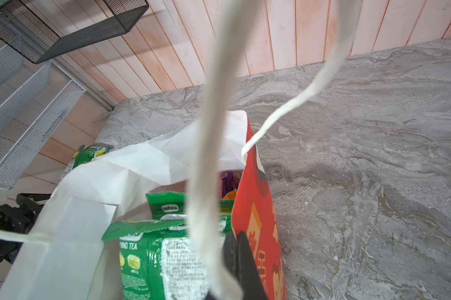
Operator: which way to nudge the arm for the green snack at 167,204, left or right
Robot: Left
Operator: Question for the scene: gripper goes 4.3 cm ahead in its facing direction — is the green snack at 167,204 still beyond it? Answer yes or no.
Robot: Yes
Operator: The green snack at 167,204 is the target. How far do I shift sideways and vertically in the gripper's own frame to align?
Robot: 7.7 cm left; 6.3 cm down
